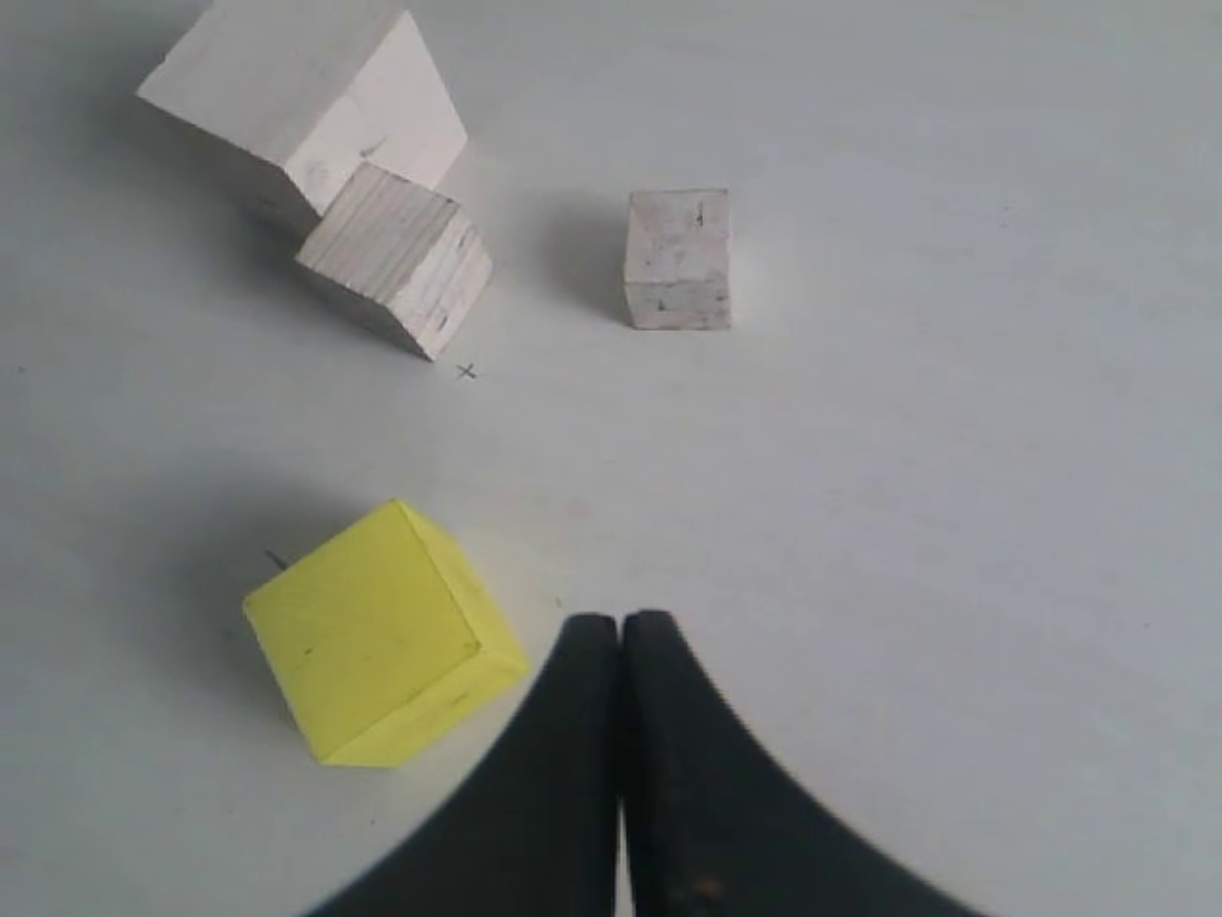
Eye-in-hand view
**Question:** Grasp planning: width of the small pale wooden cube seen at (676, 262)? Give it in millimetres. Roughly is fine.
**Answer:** 38

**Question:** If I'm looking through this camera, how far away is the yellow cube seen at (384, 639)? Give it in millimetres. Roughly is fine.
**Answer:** 295

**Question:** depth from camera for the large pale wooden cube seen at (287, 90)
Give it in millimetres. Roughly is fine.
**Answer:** 351

